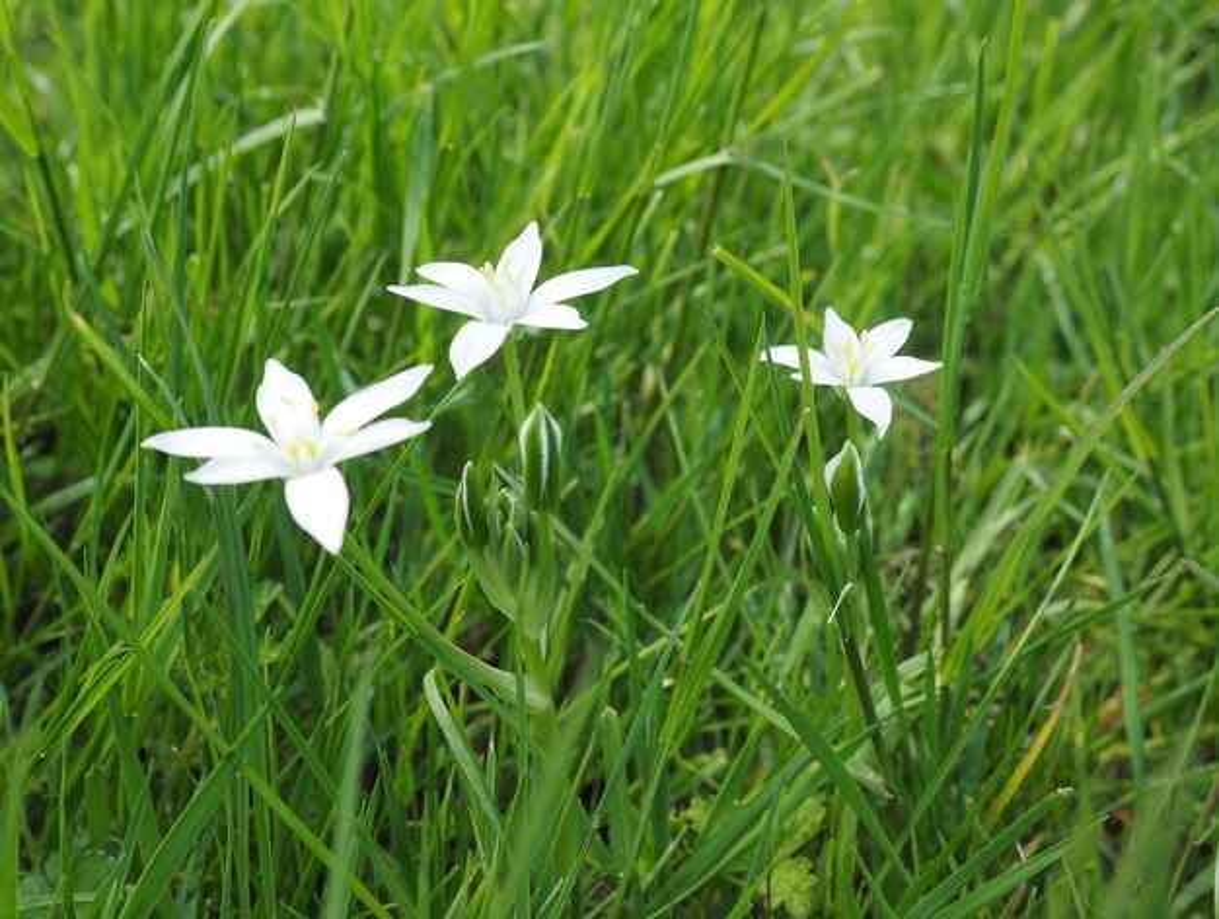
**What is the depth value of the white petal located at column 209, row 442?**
29 cm

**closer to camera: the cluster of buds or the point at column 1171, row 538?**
the cluster of buds

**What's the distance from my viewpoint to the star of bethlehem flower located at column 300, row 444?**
30 cm

